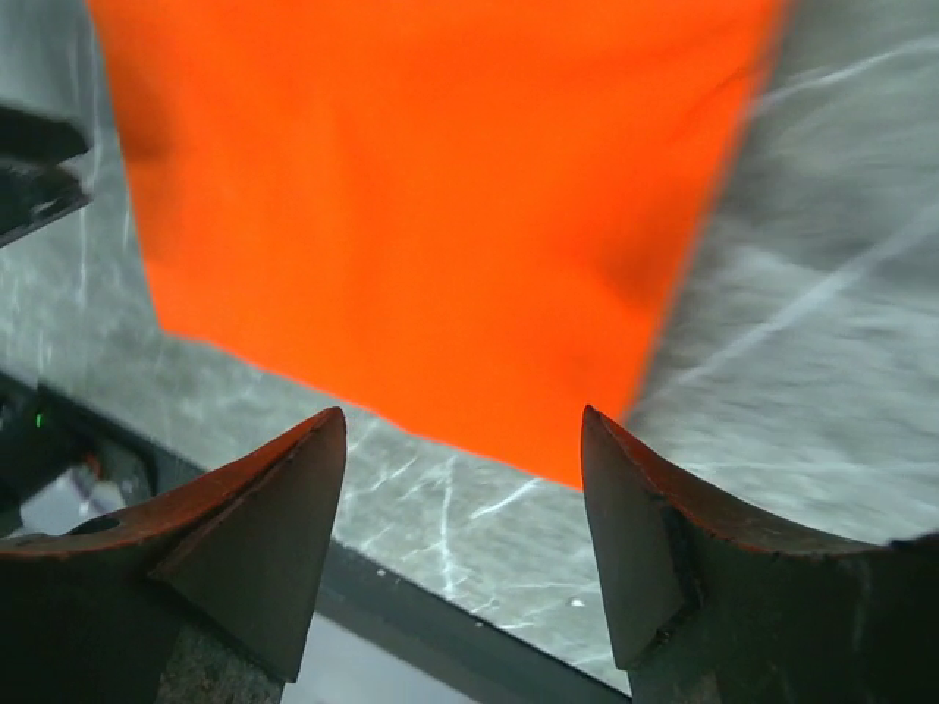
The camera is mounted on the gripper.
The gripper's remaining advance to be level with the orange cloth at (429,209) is 9.3 cm.
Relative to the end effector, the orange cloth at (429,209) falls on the left.
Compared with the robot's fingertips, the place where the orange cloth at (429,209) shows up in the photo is higher.
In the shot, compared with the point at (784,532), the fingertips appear higher.
